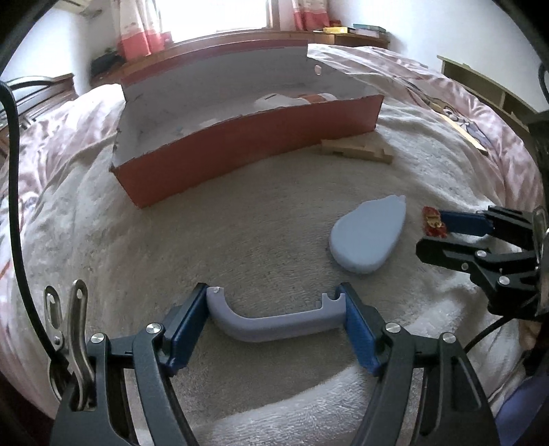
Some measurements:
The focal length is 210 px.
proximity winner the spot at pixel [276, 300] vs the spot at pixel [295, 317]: The spot at pixel [295, 317]
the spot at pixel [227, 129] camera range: 14.0cm
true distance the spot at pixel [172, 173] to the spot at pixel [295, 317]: 13.5cm
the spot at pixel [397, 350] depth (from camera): 5.9cm
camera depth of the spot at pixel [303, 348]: 10.3cm
